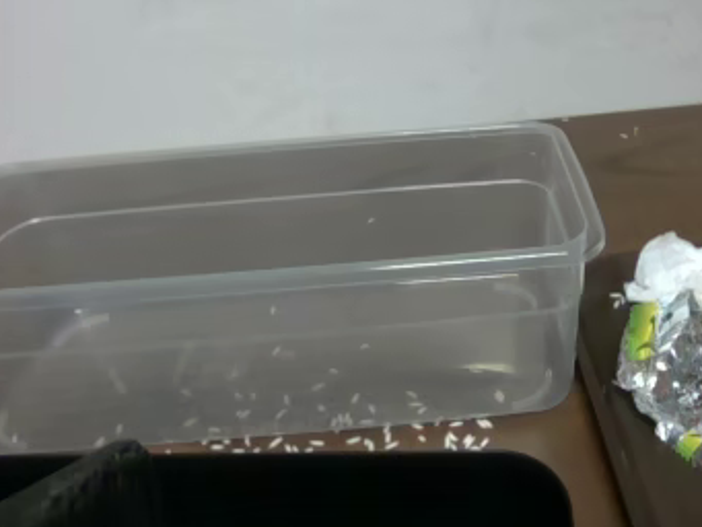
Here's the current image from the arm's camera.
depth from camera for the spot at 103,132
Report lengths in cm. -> roughly 62.9 cm
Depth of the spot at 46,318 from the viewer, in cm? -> roughly 29.4 cm
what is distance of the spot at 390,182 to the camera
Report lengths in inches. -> roughly 14.8 in
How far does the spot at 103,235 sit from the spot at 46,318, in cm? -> roughly 13.1 cm
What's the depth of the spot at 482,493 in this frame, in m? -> roughly 0.250 m
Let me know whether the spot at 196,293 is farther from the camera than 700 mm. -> no
